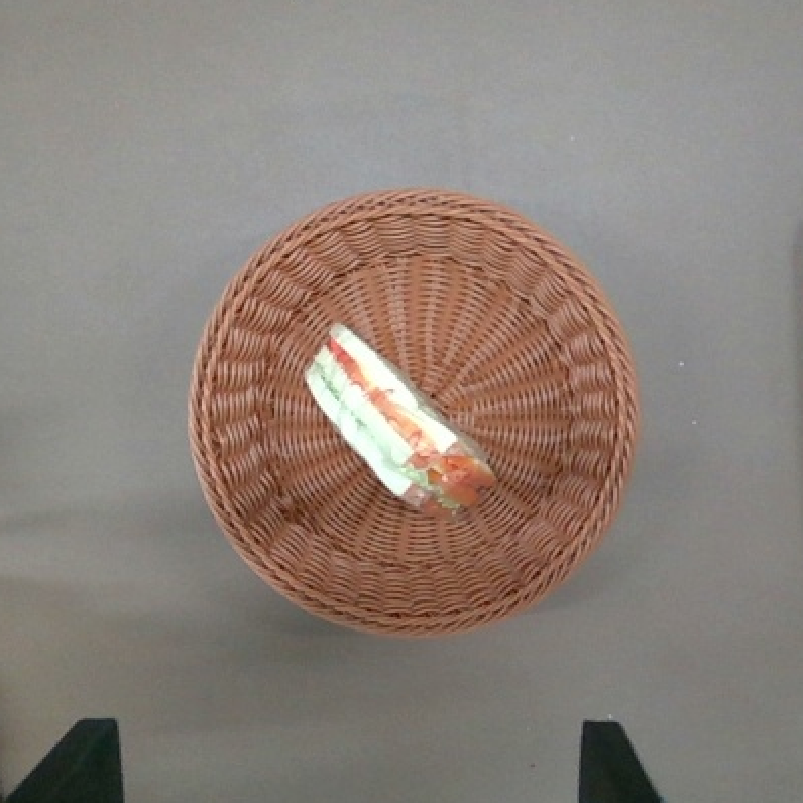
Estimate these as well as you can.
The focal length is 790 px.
the basket width (real) = 29.5 cm
farther target (the basket, the sandwich) = the basket
